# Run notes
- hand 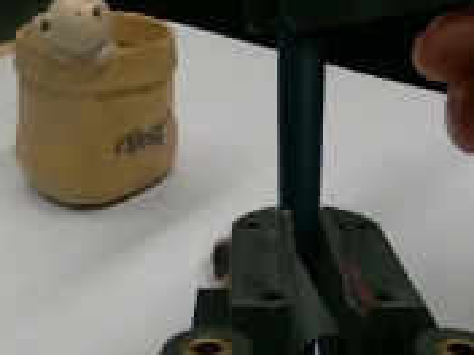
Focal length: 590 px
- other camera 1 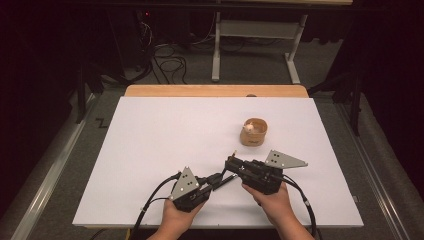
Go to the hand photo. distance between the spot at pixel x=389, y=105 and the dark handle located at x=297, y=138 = 373 mm
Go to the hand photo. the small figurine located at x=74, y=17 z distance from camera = 246 mm
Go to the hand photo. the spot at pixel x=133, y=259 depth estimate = 261 mm
